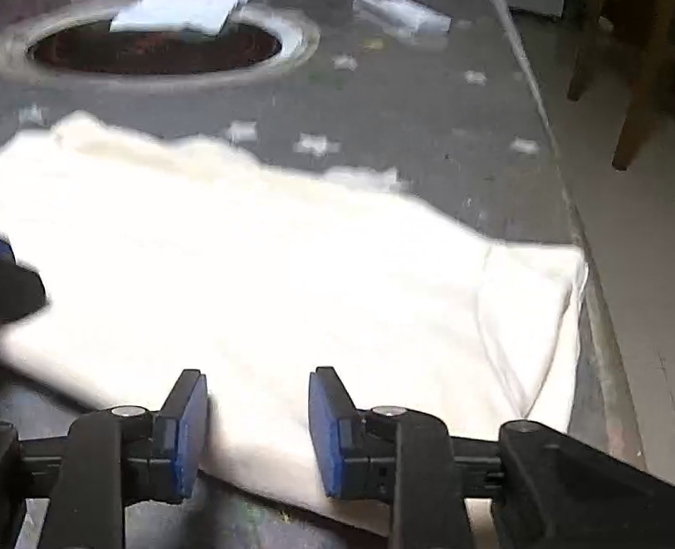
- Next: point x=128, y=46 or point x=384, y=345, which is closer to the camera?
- point x=384, y=345
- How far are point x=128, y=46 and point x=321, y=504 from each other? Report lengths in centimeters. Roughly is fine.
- approx. 48 centimeters
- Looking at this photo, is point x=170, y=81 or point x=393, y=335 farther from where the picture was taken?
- point x=170, y=81
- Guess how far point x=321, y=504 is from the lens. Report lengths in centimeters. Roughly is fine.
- approx. 16 centimeters
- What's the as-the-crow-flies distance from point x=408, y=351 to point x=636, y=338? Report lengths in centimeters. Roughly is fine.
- approx. 134 centimeters
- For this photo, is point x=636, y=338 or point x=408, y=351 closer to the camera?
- point x=408, y=351
